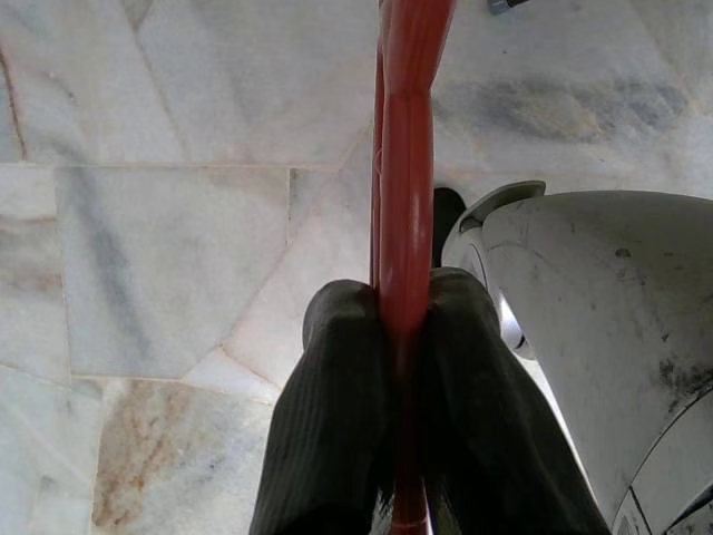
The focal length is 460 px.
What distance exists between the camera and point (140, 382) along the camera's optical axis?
2.281ft

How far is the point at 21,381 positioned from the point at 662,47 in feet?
3.385

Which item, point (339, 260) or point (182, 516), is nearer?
point (339, 260)

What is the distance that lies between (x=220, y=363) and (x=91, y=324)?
0.207 metres

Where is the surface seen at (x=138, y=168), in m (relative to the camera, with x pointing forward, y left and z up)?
(0.631, 0.310, 0.138)

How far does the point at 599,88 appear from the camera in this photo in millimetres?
573

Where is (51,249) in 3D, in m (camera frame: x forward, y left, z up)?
(0.658, 0.451, 0.027)

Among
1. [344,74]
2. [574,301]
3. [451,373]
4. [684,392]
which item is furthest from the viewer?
[344,74]

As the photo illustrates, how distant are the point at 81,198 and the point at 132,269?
12.2 centimetres

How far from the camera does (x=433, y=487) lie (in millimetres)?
67

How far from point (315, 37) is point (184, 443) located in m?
0.623

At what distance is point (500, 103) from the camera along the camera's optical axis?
1.908ft

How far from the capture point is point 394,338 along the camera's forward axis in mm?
73

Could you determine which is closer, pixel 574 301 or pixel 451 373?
pixel 451 373

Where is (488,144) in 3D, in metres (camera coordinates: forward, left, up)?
(0.589, -0.166, 0.160)

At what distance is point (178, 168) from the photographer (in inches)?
24.63

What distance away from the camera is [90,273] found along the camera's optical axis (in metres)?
0.657

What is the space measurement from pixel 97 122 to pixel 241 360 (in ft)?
1.286

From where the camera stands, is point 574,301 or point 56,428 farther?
point 56,428

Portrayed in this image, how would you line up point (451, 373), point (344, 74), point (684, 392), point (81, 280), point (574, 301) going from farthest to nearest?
1. point (81, 280)
2. point (344, 74)
3. point (574, 301)
4. point (684, 392)
5. point (451, 373)

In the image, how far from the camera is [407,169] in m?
0.071

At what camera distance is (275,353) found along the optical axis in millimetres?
664
